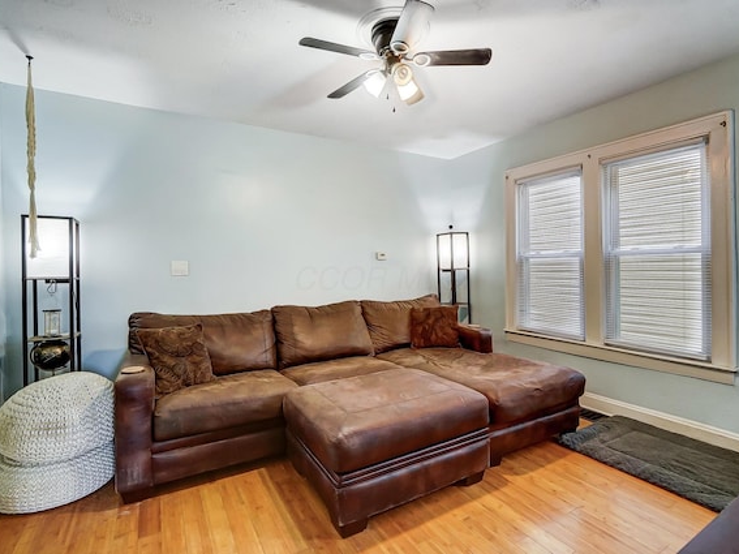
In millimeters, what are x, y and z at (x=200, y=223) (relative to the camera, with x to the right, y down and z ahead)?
(-1407, -445, 3186)

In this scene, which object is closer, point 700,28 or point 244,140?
point 700,28

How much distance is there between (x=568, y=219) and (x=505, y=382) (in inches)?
71.3

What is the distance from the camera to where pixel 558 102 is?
294cm

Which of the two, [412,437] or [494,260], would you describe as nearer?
[412,437]

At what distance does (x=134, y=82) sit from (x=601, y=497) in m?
3.78

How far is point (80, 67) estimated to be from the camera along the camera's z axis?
2406 mm

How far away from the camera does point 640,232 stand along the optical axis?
283cm

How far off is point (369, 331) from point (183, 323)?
1.49 metres

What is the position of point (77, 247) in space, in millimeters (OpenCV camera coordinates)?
(-2081, -214, 2752)

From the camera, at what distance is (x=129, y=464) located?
1.99m

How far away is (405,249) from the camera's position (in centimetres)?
422

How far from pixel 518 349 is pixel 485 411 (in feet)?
6.33

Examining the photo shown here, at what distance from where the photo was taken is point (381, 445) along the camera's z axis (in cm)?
174

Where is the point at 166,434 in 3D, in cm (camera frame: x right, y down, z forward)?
(-109, 85, 206)

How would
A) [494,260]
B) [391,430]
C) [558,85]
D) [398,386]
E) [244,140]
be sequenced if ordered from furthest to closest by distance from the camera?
[494,260], [244,140], [558,85], [398,386], [391,430]

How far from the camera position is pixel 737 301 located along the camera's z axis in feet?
7.66

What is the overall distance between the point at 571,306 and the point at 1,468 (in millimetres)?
3978

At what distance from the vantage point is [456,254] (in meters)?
4.22

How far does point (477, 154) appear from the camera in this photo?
13.6 feet

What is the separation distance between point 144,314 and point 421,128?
278 centimetres

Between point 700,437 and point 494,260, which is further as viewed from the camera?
point 494,260

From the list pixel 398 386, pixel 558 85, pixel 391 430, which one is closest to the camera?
pixel 391 430
